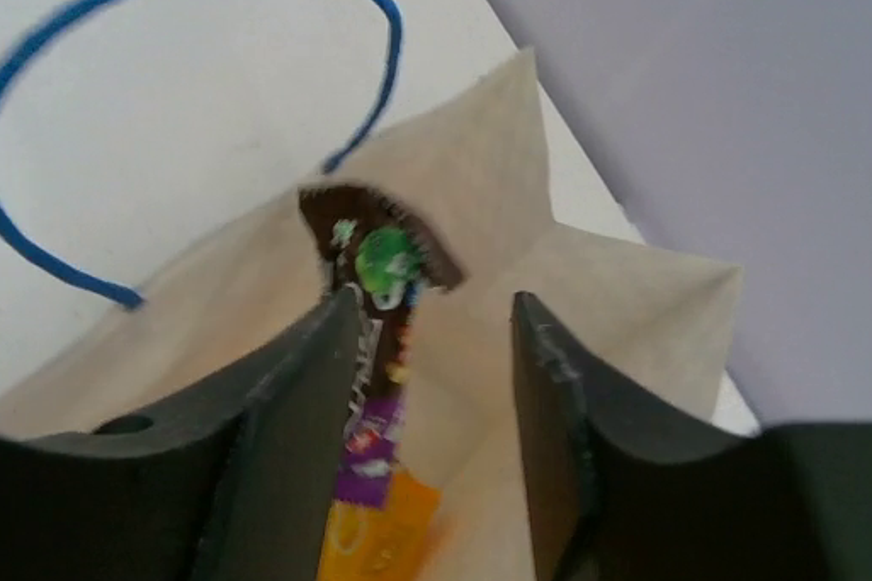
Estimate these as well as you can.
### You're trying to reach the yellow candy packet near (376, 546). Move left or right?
Left

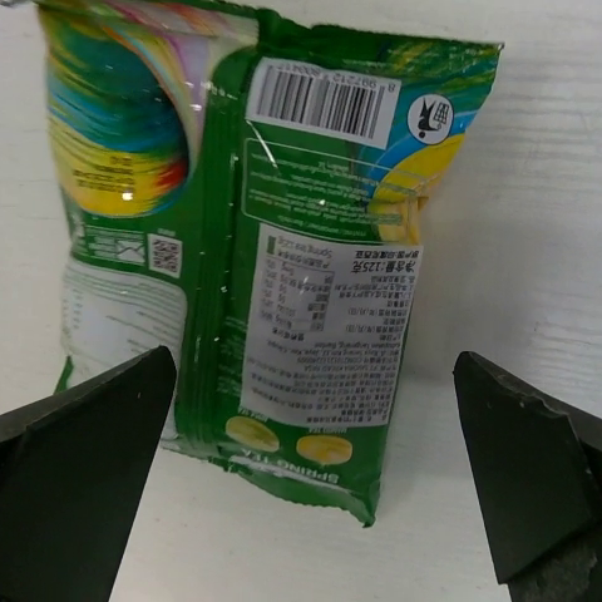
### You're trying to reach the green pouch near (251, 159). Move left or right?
Left

